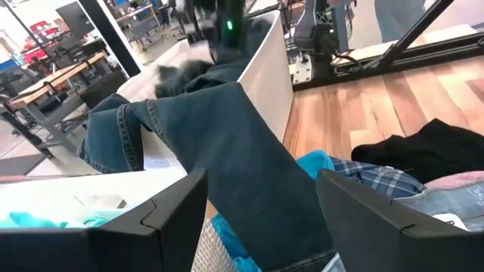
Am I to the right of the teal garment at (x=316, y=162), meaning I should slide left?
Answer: nope
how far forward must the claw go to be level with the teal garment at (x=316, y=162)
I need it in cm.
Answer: about 24.8 centimetres
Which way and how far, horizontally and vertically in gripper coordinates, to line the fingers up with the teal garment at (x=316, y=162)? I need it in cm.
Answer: right 10.1 centimetres / down 10.9 centimetres
